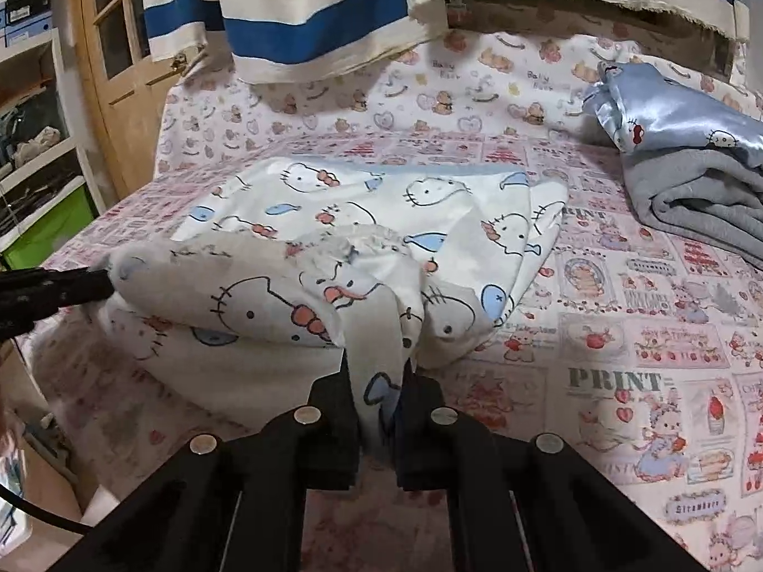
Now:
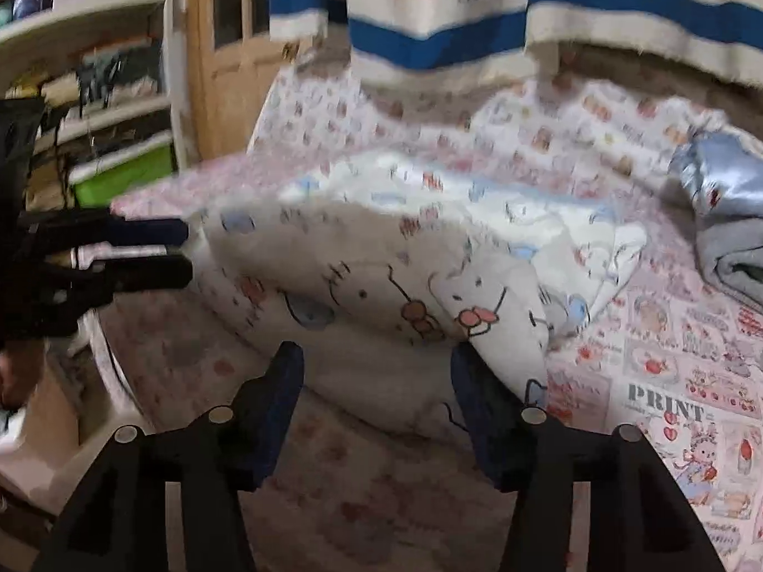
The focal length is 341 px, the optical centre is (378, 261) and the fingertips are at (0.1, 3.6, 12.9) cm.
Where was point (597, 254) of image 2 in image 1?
[512, 225]
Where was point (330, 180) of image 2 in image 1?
[223, 200]
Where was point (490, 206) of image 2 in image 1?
[389, 194]
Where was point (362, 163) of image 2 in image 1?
[254, 174]
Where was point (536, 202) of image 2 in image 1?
[439, 179]
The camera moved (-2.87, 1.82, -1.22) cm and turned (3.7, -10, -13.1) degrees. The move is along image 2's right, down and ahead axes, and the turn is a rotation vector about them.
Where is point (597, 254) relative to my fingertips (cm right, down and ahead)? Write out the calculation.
Same point in image 1: (512, 225)
Lens distortion: large, but it has little effect on this depth
Without the rotation = (512, 225) rotated by (-3.7, 10, 13.1) degrees = (588, 286)
Shift in y = 286 − 254 = 32 px
Pixels from centre = 286 − 261 = 25 px
Depth = (focal length × move down − pixels from centre × move ahead) ÷ shift = (341 × 1.82 − 25 × (-1.22)) ÷ 32 = (620.62 − (-30.5)) ÷ 32 = 651.12 ÷ 32 = 20.3 cm
Right of the camera ≈ 15.3 cm
Down from the camera ≈ -0.5 cm
From the fingertips = (right, down, depth) − fingertips = (15.3, -0.5, 20.3) − (0.1, 3.6, 12.9) = (15.2, -4.1, 7.4) cm
Between the fingers? no
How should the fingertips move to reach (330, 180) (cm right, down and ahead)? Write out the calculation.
Same point in image 1: (223, 200)
Lens distortion: too large to triangulate
Estimated depth ≈ 30.3 cm
Right of the camera = (x − centre x) × depth ÷ focal length = (330 − 378) × 30.3 ÷ 341 = -4.3 cm
Down from the camera = (y − centre y) × depth ÷ focal length = (180 − 261) × 30.3 ÷ 341 = -7.2 cm
From the fingertips = (right, down, depth) − fingertips = (-4.3, -7.2, 30.3) − (0.1, 3.6, 12.9) = (-4.4, -10.8, 17.4) cm
Between the fingers? no
